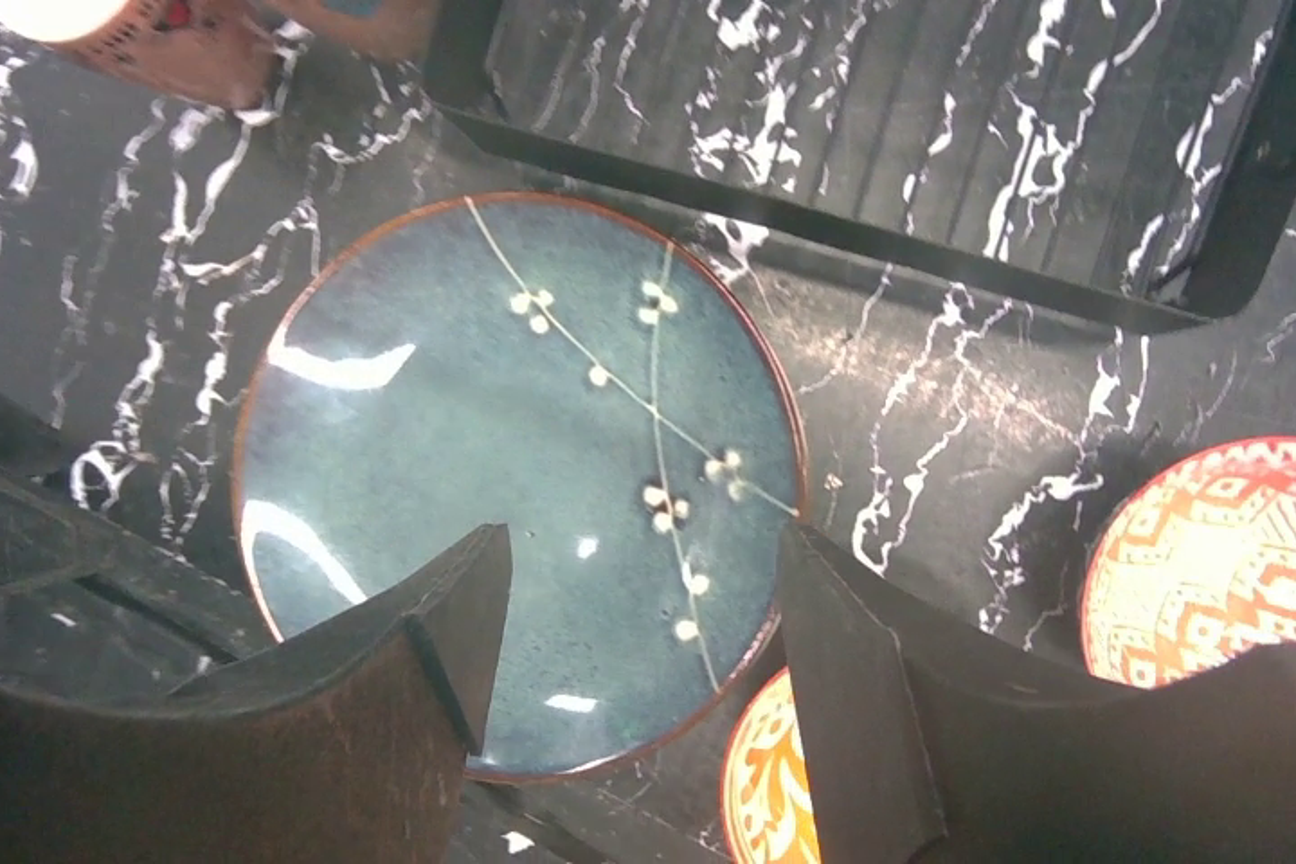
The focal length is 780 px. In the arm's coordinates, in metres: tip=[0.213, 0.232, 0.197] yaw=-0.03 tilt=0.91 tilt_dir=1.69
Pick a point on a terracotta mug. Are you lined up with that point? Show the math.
Terracotta mug: at (182, 45)
Going straight down, the gripper lands at: (696, 497)
Offset right in the picture ~ -0.194 m
Offset up in the picture ~ 0.172 m
Picture right, in the arm's axes = (cos(yaw), sin(yaw)) = (cos(-0.03), sin(-0.03)) = (1.000, -0.030)
Picture up, in the arm's axes = (-sin(yaw), cos(yaw)) = (0.030, 1.000)
Move = offset right * picture right + offset up * picture up = -0.194 * (1.000, -0.030) + 0.172 * (0.030, 1.000) = (-0.189, 0.178) m
New position = tip + move = (0.213, 0.232) + (-0.189, 0.178) = (0.024, 0.410) m
Length of the move = sqrt((-0.189)**2 + 0.178**2) = 0.260 m
Lined up (within 0.02 m)? 0.260 >= 0.02, so no
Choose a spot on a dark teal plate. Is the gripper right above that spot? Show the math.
Dark teal plate: at (521, 377)
Going straight down, the gripper lands at: (696, 497)
Offset right in the picture ~ -0.066 m
Offset up in the picture ~ 0.045 m
Picture right, in the arm's axes = (cos(yaw), sin(yaw)) = (cos(-0.03), sin(-0.03)) = (1.000, -0.030)
Picture up, in the arm's axes = (-sin(yaw), cos(yaw)) = (0.030, 1.000)
Move = offset right * picture right + offset up * picture up = -0.066 * (1.000, -0.030) + 0.045 * (0.030, 1.000) = (-0.065, 0.047) m
New position = tip + move = (0.213, 0.232) + (-0.065, 0.047) = (0.148, 0.279) m
Length of the move = sqrt((-0.065)**2 + 0.047**2) = 0.080 m
Lined up (within 0.02 m)? 0.080 >= 0.02, so no
